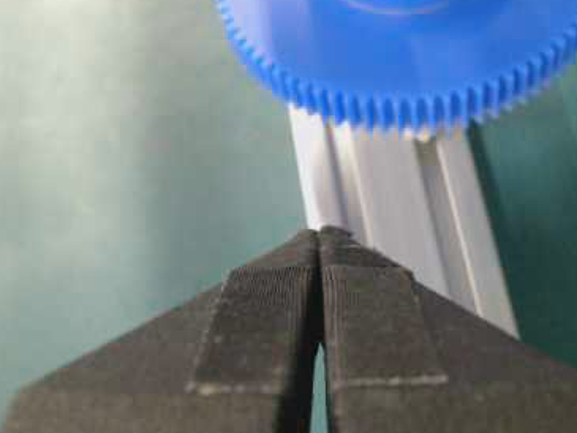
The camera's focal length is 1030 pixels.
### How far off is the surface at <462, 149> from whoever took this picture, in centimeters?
Estimated at 35.9 cm.

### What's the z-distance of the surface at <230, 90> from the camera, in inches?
I'd say 16.0 in.

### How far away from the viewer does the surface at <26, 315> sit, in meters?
Somewhere near 0.367 m.

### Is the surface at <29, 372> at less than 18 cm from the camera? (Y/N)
N

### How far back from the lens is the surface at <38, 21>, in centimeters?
It's about 43.4 cm away.

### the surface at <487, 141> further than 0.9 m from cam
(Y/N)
N

